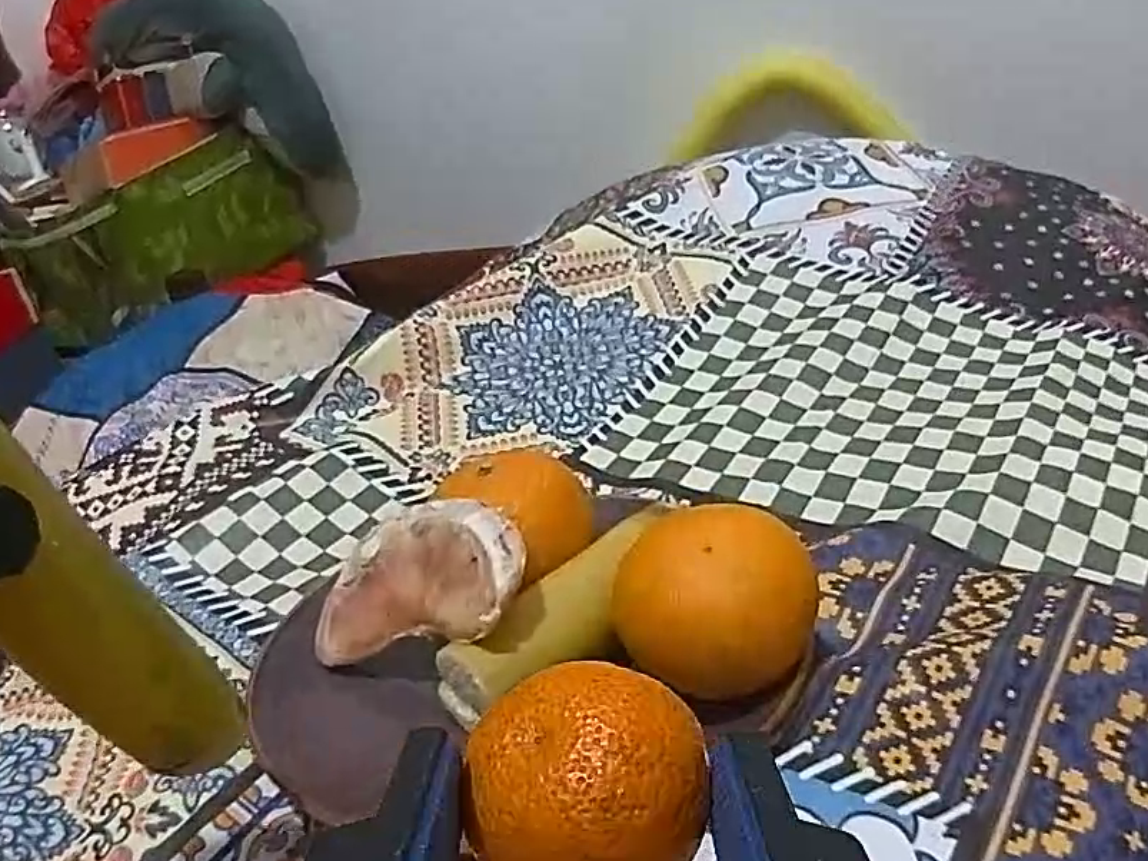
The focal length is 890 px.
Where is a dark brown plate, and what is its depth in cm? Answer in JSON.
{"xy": [319, 740], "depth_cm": 28.2}
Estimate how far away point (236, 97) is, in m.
1.46
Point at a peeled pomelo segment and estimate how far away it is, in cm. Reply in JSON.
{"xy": [426, 582], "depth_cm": 28.6}
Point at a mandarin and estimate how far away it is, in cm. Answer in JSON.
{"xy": [586, 783], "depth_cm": 11.3}
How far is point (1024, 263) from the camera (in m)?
0.46
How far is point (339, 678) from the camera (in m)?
0.32
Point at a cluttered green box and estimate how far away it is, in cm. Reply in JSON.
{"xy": [147, 225], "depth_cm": 137.7}
